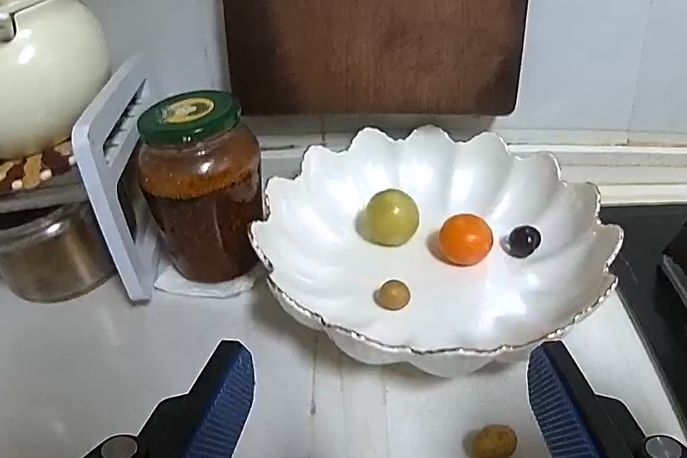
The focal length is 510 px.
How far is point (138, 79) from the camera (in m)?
0.402
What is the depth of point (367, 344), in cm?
28.5
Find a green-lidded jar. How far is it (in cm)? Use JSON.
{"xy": [200, 161], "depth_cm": 35.3}
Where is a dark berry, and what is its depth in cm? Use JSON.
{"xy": [522, 239], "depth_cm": 42.8}
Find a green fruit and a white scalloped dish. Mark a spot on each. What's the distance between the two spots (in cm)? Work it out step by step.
Green fruit: at (389, 220), depth ≈ 43.1 cm
White scalloped dish: at (467, 318), depth ≈ 38.3 cm
Gap across the image ≈ 9.6 cm
Depth gap = 43.1 - 38.3 = 4.8 cm
Distance = √(gap across the image² + depth gap²) = √(9.6² + 4.8²) = 10.7 cm
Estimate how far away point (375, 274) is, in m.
0.421
